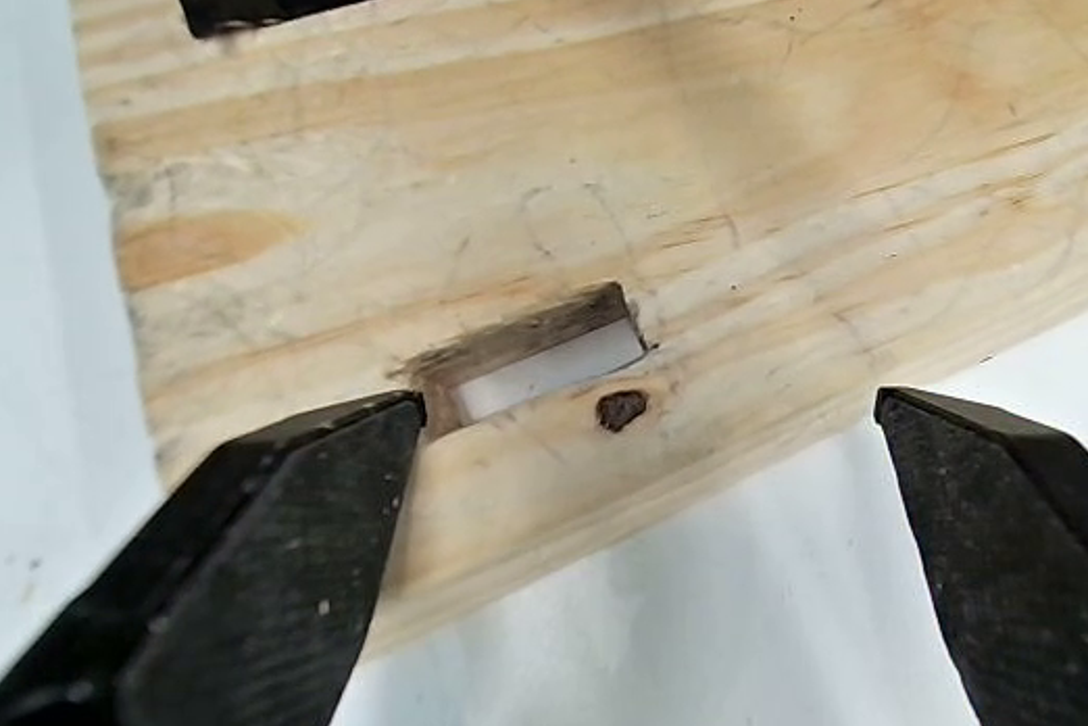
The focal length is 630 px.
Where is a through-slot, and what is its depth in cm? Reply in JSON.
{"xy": [530, 353], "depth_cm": 11.3}
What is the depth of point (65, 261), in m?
0.129
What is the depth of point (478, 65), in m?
0.130
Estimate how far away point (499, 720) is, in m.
0.105
